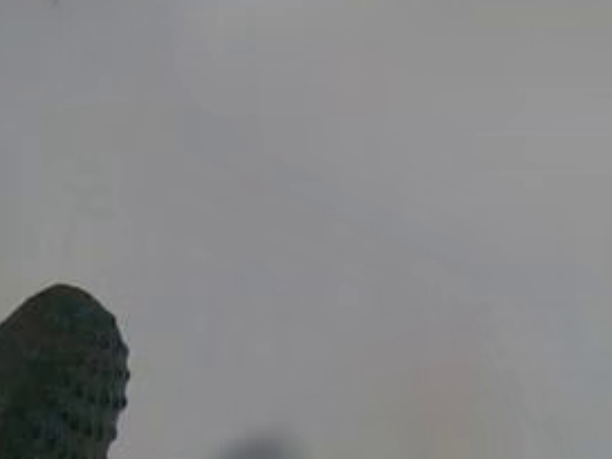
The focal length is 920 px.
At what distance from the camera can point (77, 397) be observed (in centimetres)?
8.6

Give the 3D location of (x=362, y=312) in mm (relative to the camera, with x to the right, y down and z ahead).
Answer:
(11, 16, 181)

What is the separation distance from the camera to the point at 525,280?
0.626ft

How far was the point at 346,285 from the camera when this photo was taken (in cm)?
18.6

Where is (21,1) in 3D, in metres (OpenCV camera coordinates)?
(-0.081, -0.065, 0.265)

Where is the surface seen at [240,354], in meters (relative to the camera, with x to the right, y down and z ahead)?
(-0.012, 0.023, 0.171)

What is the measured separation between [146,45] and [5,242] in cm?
8.4

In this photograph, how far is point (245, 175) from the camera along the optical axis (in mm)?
211

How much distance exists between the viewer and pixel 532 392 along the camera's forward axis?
16.8cm

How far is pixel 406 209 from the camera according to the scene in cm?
20.6

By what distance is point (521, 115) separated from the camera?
0.24 metres

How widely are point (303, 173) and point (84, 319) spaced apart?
0.12m

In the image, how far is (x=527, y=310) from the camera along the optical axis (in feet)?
0.60

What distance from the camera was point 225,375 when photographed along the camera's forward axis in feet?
0.55
